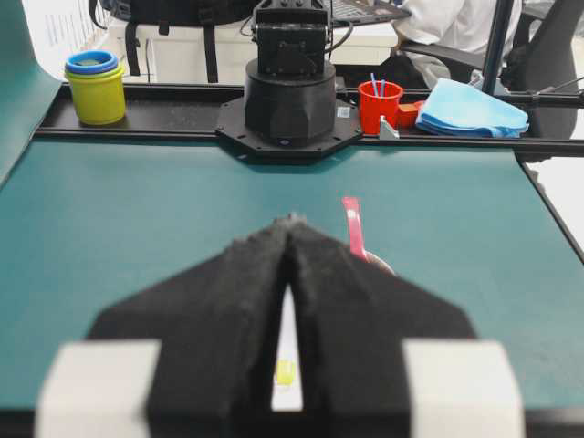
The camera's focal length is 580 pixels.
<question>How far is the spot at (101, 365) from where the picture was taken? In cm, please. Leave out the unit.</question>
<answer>6.0</answer>
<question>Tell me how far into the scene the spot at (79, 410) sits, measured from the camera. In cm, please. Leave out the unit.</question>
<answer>5.6</answer>
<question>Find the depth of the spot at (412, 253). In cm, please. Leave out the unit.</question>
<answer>61.0</answer>
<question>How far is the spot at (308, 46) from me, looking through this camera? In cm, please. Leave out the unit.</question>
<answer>72.4</answer>
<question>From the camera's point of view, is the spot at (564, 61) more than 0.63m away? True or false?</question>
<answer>true</answer>
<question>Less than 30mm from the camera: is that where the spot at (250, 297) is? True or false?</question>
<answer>false</answer>
